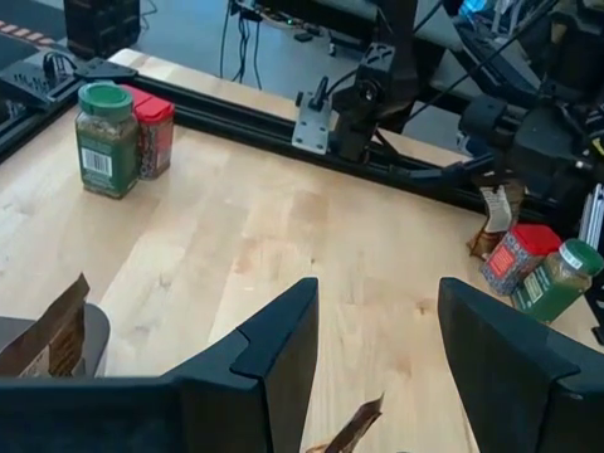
For alignment with the green-lidded jar @ (105, 120), the direction of travel is left.
Moving straight along its axis, the tool tip reaches the level of the green-lidded jar @ (105, 120) after 28.4 centimeters.
For the fingers to point right at the green-lidded jar @ (105, 120), the wrist-cam view says move up.
